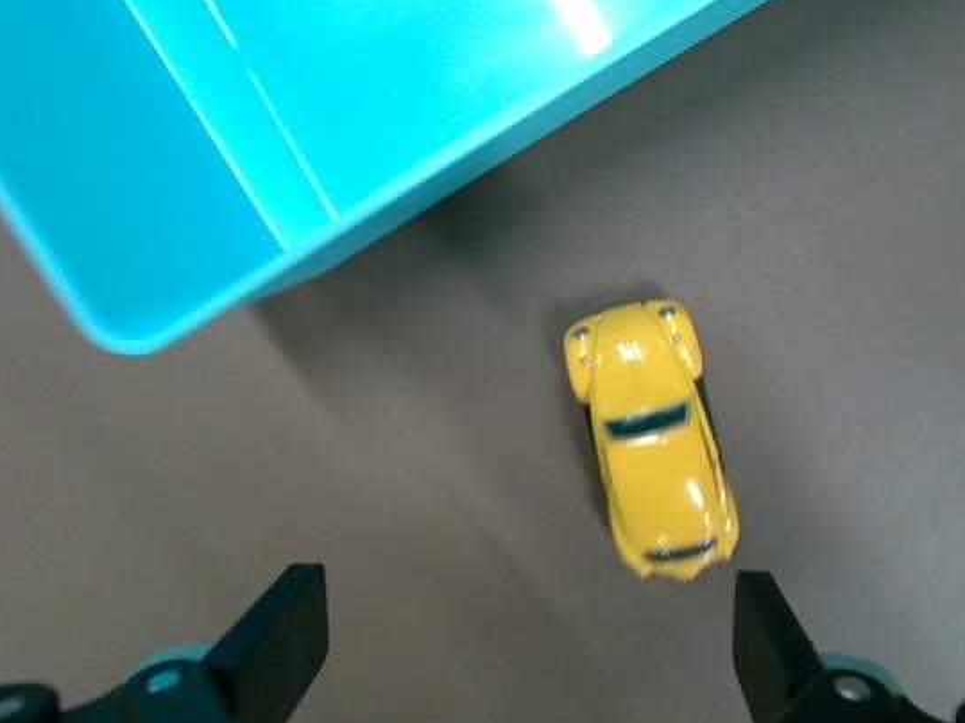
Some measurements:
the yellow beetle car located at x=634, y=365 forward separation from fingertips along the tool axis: 7.1 centimetres
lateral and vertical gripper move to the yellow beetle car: 3.0 centimetres right; 5.0 centimetres up
